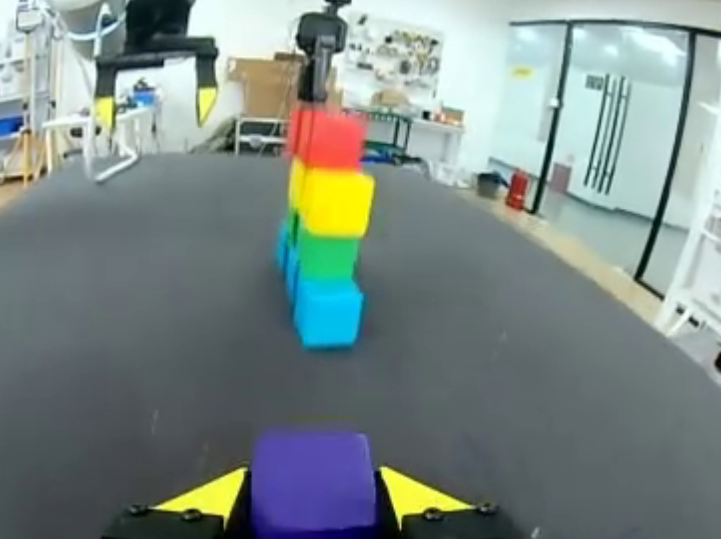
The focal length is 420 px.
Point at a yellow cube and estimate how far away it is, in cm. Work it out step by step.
Location: (336, 206)
Opposite edges: (303, 201), (370, 207)
Apparent size = √((370 − 303)² + (207 − 201)²) = 67 px
Real size ≈ 3.5 cm
Distance = focal length × real size / apparent size = 420 × 3.5 / 67 = 21.9 cm
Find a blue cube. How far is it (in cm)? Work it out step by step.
Location: (326, 310)
Opposite edges: (328, 282), (328, 348)
Apparent size = 348 − 282 = 66 px
Real size ≈ 3.6 cm
Distance = focal length × real size / apparent size = 420 × 3.6 / 66 = 22.9 cm
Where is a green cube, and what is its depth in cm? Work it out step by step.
Location: (326, 260)
Opposite edges: (298, 255), (356, 255)
Apparent size = 356 − 298 = 58 px
Real size ≈ 3.1 cm
Distance = focal length × real size / apparent size = 420 × 3.1 / 58 = 22.4 cm
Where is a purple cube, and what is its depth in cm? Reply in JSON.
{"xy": [308, 476], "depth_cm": 10.3}
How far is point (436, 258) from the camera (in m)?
0.378
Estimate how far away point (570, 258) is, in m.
3.124
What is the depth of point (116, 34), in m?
0.403
